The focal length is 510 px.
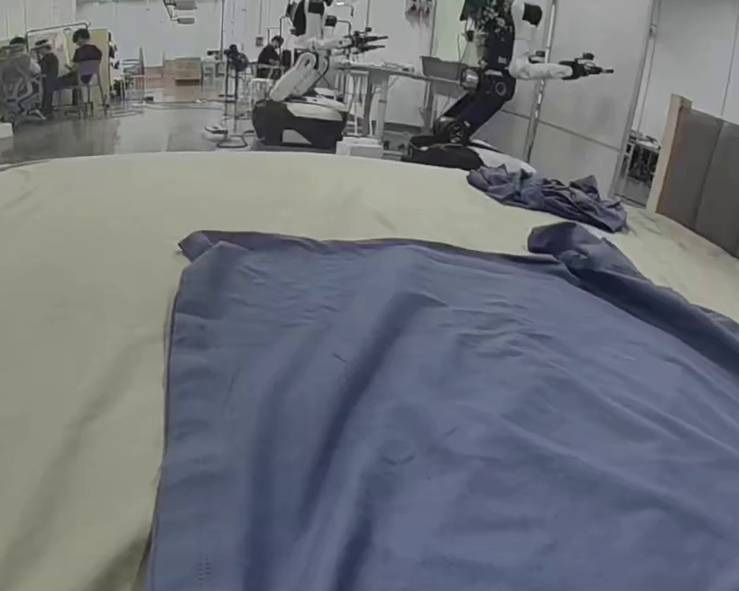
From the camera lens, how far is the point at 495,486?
0.781 feet

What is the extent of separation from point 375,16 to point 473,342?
648.1 centimetres

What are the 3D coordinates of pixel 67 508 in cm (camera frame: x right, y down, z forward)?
(-12.6, 8.5, 17.4)

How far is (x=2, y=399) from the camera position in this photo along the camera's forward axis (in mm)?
232

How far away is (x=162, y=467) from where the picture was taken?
0.677 ft

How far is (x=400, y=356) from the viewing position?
13.27 inches

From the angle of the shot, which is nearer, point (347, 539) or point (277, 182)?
point (347, 539)

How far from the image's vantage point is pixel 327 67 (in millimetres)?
4271

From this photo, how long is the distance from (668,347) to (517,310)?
0.172 m

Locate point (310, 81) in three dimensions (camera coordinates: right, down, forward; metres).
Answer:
(-0.413, -1.860, 4.263)

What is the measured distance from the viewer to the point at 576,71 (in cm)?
266.3

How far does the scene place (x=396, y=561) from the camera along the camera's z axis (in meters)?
0.185

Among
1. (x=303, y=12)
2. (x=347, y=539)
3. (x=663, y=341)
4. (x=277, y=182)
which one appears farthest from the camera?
(x=303, y=12)

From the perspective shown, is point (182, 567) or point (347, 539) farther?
point (347, 539)

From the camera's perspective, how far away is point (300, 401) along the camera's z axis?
26.9 cm

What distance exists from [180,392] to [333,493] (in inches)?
4.16

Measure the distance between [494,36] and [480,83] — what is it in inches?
11.42

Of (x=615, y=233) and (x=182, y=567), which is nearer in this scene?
(x=182, y=567)

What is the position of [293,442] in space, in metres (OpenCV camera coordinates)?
(-0.036, 0.070, 0.237)

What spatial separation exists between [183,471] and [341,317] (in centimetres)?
18.9

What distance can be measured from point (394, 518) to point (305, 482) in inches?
1.70

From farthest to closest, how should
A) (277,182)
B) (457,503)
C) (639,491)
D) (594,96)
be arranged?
(594,96)
(277,182)
(639,491)
(457,503)

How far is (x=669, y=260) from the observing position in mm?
884
